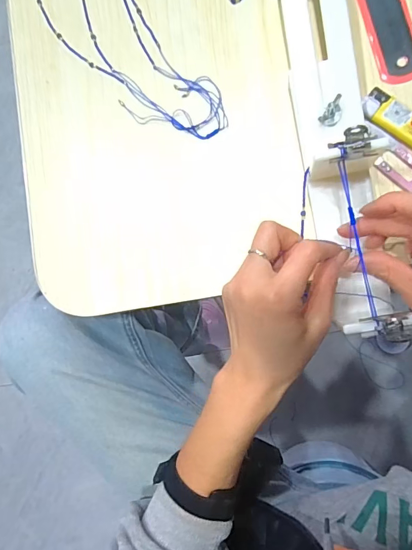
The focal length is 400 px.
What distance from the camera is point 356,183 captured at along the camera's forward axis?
309mm

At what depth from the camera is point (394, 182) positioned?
316 millimetres

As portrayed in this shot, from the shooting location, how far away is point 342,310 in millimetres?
310

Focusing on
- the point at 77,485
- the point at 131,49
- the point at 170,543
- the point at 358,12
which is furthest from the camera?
the point at 77,485

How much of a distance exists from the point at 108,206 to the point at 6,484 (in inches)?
32.15

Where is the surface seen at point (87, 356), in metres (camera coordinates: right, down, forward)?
(-0.116, 0.081, 0.396)

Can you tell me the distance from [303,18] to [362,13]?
6.0cm

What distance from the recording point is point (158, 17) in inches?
14.74

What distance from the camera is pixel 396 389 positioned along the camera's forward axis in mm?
746

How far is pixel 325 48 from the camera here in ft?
1.020

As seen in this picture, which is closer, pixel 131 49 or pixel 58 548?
pixel 131 49

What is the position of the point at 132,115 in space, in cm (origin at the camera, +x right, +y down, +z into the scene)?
(-6.4, -13.9, 36.7)

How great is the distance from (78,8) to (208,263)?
26.8 centimetres

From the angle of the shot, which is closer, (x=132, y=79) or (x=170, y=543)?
(x=170, y=543)

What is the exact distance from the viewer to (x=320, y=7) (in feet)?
1.025

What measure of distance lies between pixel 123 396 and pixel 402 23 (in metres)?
0.408

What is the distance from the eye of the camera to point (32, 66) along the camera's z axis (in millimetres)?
392

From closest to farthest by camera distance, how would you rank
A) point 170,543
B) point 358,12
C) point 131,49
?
point 170,543 < point 358,12 < point 131,49

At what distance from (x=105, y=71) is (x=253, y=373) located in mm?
297

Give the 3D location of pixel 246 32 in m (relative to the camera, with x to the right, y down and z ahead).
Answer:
(0.035, -0.206, 0.357)

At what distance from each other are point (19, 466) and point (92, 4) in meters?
0.881

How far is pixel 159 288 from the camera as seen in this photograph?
0.350 metres

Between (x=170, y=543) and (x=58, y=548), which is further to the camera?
(x=58, y=548)
